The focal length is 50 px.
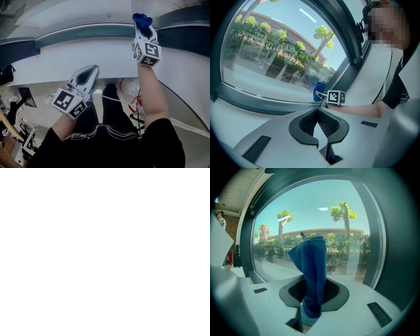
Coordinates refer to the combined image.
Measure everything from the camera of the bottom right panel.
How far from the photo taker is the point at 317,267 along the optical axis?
77 mm

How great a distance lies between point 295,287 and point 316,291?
0.130 ft

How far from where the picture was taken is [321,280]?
0.074 meters

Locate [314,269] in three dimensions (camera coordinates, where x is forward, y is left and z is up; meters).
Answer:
(0.079, 0.001, -0.031)

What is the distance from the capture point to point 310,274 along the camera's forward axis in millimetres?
78

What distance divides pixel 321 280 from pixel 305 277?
2.8 cm

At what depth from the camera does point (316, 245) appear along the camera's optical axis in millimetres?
80

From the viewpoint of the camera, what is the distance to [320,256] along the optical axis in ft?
0.257

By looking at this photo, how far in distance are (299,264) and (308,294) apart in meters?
0.062

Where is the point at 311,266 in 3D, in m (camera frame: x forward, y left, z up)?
(0.080, 0.006, -0.026)

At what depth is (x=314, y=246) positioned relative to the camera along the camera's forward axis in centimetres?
8.0

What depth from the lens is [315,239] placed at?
0.086 meters

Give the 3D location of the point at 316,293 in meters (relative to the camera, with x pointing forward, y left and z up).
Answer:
(0.074, -0.003, -0.078)

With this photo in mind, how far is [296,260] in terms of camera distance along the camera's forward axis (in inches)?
3.97

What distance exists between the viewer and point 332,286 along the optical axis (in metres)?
0.064

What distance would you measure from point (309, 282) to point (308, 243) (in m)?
0.068

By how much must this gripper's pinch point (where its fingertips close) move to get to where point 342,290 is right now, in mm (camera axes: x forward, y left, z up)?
(-61, -39, 6)
